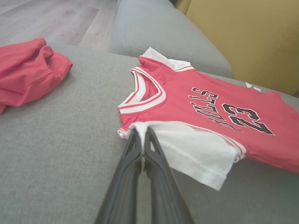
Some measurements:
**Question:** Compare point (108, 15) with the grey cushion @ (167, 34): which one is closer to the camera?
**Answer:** grey cushion @ (167, 34)

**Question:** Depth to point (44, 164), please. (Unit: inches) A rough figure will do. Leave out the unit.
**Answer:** 7

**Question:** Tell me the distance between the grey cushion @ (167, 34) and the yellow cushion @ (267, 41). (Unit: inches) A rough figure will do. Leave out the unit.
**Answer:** 16

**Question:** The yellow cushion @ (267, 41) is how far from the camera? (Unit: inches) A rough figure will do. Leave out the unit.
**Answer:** 25

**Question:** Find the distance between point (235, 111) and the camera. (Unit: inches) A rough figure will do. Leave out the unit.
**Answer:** 13

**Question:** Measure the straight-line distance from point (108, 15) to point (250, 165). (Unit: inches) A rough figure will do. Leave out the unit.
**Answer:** 88

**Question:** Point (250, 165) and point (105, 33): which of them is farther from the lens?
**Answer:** point (105, 33)

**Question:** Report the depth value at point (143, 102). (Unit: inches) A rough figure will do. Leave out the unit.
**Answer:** 11

